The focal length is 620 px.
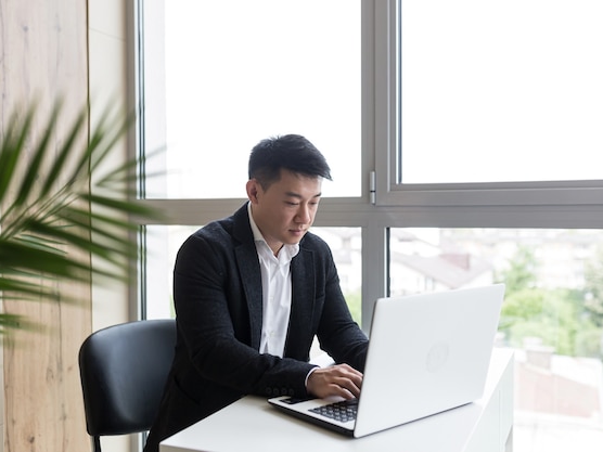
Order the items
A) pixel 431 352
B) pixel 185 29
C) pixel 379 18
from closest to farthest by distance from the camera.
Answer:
pixel 431 352 → pixel 379 18 → pixel 185 29

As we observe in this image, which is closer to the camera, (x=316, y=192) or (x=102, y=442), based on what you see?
(x=316, y=192)

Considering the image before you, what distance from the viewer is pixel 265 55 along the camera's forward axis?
91.4 inches

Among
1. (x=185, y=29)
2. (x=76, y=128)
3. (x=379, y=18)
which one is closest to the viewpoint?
(x=76, y=128)

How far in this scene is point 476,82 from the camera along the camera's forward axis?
200 cm

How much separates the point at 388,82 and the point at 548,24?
0.52 meters

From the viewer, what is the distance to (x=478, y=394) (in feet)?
4.82

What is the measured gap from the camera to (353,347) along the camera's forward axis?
70.2 inches

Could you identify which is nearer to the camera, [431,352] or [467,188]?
[431,352]

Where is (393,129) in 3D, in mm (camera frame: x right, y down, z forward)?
(311, -327, 2092)

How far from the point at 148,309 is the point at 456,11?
167 centimetres

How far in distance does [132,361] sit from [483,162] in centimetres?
125

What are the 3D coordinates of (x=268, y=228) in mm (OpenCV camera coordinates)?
(-96, 6, 1787)

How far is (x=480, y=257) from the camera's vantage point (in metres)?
2.01

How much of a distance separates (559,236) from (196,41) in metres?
1.54

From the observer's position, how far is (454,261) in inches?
80.7

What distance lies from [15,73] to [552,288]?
1.91 metres

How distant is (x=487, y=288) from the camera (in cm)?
138

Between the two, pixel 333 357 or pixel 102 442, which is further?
pixel 102 442

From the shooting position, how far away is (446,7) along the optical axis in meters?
2.04

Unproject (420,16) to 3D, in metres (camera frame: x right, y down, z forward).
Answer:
(0.40, -0.70, 2.08)

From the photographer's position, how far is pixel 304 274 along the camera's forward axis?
73.3 inches

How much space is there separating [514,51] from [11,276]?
6.22ft
